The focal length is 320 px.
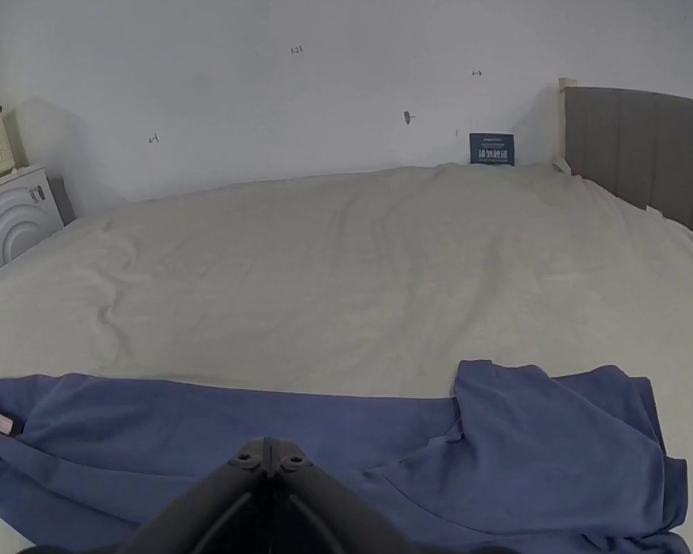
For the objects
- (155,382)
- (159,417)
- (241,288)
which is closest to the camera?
(159,417)

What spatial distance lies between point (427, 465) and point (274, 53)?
1200mm

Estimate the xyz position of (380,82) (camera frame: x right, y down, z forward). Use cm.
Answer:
(14.5, -65.2, 98.9)

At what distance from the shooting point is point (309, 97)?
1.02 m

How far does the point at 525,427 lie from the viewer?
0.673 ft

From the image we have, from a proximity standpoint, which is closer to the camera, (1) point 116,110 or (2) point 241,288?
(2) point 241,288

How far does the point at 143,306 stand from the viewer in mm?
385

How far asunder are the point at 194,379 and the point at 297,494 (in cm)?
24.4

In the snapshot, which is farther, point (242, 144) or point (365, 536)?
point (242, 144)

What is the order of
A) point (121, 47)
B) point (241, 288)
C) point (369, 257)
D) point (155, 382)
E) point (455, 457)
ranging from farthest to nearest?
point (121, 47), point (369, 257), point (241, 288), point (155, 382), point (455, 457)

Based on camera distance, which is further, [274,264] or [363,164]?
[363,164]

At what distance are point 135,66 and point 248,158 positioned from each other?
2.065 feet

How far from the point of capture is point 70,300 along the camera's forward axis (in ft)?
1.37

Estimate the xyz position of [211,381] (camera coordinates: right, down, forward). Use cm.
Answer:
(-12.3, 9.7, 27.2)

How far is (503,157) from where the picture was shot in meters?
1.08

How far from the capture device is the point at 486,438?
197mm

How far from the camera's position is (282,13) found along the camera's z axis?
867mm

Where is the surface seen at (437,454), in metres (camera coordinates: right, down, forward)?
(0.065, 0.112, 0.188)

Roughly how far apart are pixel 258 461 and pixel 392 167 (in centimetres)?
114.7

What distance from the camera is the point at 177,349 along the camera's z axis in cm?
31.1

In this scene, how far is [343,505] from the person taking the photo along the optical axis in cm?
6.7

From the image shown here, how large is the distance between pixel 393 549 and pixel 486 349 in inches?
10.44

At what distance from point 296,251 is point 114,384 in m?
0.33
